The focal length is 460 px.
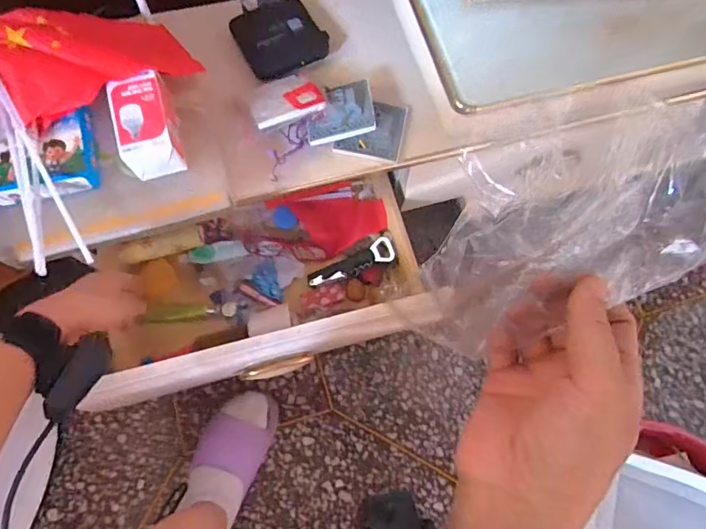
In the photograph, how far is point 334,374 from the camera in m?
0.812

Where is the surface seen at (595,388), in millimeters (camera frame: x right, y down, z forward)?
(106, 54, 199)

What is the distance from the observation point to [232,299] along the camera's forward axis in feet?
2.242

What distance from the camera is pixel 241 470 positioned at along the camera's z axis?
715 millimetres

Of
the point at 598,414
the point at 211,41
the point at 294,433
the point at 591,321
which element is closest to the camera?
the point at 598,414

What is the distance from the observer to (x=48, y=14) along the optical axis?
0.503 m

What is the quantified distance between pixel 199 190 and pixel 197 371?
22.0cm

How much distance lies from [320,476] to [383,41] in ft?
2.263

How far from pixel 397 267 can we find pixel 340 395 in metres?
0.267

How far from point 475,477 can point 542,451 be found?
37 mm

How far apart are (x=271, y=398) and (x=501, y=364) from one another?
1.904 ft

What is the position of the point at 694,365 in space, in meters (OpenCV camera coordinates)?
(0.631, 0.186, 0.845)

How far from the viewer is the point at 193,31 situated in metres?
0.611

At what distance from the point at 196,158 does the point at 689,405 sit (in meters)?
0.917

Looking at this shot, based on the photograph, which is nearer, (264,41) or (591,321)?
(591,321)

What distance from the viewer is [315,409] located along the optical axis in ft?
2.598

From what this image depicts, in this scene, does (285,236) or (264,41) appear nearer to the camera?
(264,41)

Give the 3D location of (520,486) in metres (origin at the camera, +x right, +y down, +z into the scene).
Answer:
(0.075, 0.099, 0.204)

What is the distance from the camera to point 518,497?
0.667ft

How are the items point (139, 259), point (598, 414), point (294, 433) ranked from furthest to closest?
point (294, 433)
point (139, 259)
point (598, 414)

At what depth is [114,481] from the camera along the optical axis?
29.42 inches

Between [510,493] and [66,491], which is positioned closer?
[510,493]

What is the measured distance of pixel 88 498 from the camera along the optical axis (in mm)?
736
